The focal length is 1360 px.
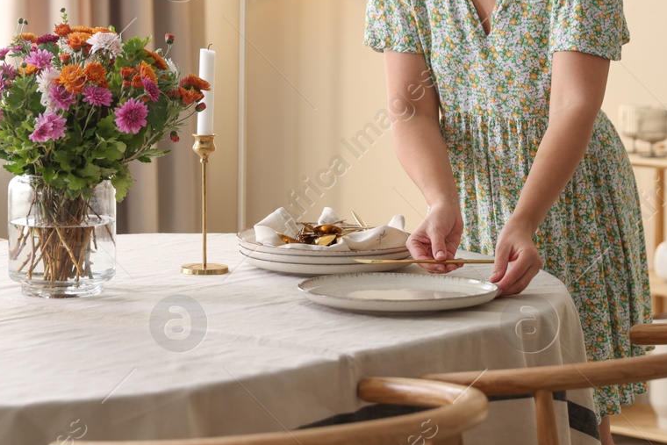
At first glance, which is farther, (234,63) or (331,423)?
(234,63)

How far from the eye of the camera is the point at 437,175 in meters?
2.20

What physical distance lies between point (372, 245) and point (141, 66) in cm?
42

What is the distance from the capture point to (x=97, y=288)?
1.89 m

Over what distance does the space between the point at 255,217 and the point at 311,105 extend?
1.57ft

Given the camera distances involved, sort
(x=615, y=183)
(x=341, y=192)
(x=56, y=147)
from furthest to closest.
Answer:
(x=341, y=192)
(x=615, y=183)
(x=56, y=147)

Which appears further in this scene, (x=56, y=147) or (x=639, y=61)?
(x=639, y=61)

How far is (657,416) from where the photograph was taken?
12.4ft

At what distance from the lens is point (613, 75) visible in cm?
404

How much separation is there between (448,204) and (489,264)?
138mm

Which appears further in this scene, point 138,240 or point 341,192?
point 341,192

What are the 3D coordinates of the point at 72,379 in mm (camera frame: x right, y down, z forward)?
(-265, 159, 1401)

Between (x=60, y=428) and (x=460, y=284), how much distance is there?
27.6 inches

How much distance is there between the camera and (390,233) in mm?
2013

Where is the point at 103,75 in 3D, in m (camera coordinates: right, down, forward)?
(-0.30, -0.19, 1.77)

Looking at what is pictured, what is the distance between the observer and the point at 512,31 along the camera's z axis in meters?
2.17

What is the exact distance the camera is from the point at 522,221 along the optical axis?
6.49 feet

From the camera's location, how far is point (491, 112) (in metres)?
2.22

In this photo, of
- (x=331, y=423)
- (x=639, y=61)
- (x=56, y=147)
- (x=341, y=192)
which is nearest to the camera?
(x=331, y=423)

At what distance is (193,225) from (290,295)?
108 inches

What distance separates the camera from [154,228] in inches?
171

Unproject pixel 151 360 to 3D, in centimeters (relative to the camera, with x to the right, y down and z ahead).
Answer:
(-20, 15, 149)

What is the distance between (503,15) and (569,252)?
0.40 metres
